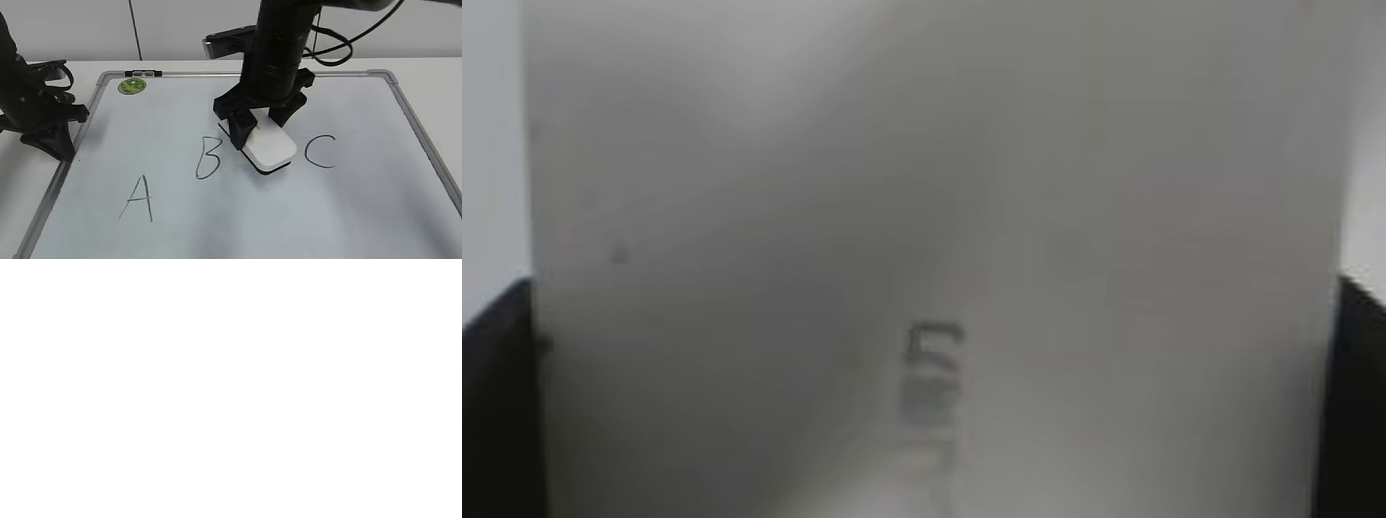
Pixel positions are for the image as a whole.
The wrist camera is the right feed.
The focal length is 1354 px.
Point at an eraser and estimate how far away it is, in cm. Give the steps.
Pixel: (944, 104)
Edge pixels: (529, 163), (1345, 163)
Apparent size = 1345 − 529 = 816 px
True size ≈ 6.3 cm
Depth = focal length × true size / apparent size = 1354 × 6.3 / 816 = 10.5 cm
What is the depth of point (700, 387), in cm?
11.0
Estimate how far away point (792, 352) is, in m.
0.110
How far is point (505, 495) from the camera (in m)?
0.098
